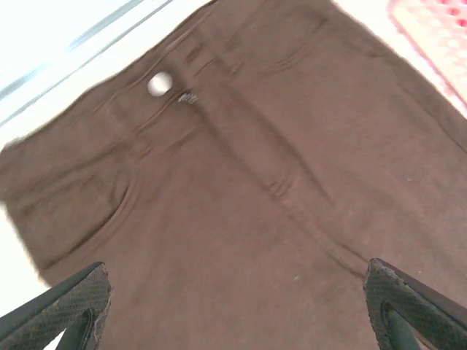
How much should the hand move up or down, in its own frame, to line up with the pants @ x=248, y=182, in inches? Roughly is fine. 2 down
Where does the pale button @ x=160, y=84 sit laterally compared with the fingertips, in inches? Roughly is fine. 3 to the left
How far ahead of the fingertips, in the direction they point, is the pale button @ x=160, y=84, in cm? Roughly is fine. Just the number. 20
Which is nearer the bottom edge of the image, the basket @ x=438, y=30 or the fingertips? the fingertips
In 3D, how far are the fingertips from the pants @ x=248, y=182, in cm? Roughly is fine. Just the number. 18
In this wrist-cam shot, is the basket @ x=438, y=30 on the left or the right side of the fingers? right
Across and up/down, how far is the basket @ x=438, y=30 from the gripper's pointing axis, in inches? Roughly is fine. 10 to the right, then 3 up
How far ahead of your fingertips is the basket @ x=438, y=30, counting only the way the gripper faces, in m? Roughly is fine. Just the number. 0.32
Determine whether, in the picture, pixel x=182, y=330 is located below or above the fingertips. below
